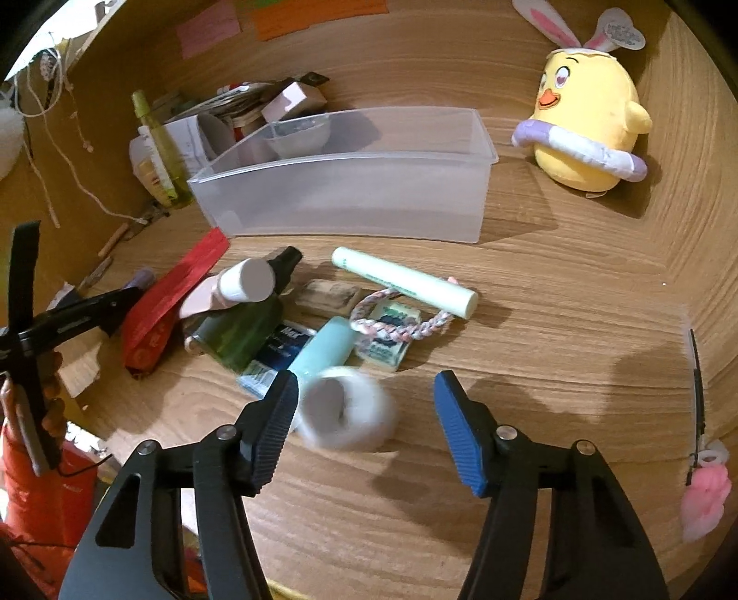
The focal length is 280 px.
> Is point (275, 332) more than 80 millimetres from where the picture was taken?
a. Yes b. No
a
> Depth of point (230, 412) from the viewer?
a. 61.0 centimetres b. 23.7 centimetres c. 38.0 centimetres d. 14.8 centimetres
d
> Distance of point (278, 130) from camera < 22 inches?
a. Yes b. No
a
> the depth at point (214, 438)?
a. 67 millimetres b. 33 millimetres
a
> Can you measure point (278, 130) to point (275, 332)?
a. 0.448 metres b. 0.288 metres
b
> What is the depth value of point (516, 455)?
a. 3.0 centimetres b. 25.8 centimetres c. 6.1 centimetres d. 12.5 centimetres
c
